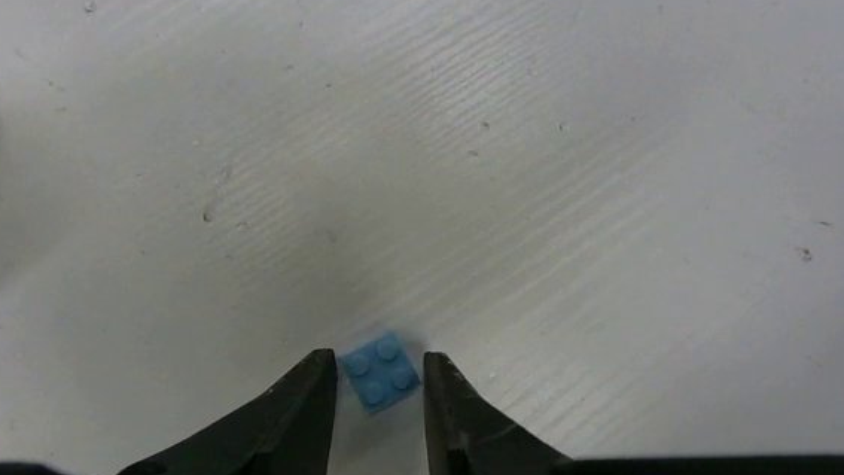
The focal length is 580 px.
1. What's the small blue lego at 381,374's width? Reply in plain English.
Measured across, the small blue lego at 381,374 comes to 0.016 m.
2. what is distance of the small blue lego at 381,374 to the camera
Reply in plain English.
The camera is separated from the small blue lego at 381,374 by 0.148 m.
